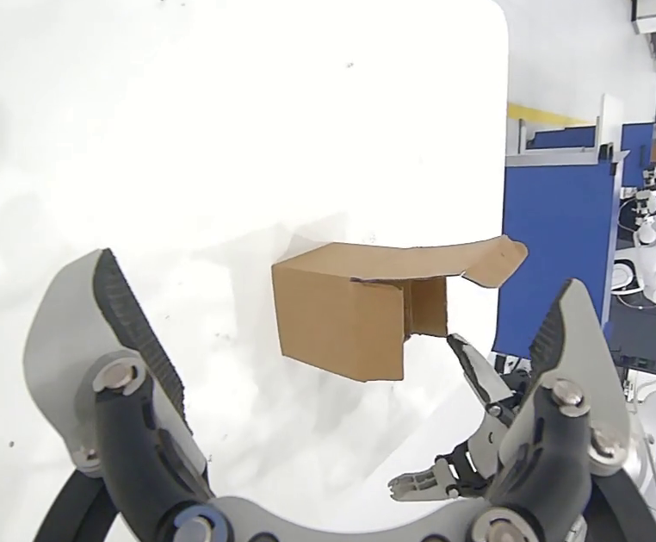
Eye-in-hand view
(1) If you measured from the camera, would the surface at (525,93) or the carton seen at (342,327) be closer?
Solution: the carton seen at (342,327)
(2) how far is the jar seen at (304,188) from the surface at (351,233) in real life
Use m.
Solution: not in view
(3) Hey, which is nearer the camera, the surface at (546,76) or the surface at (323,148)?
Solution: the surface at (323,148)
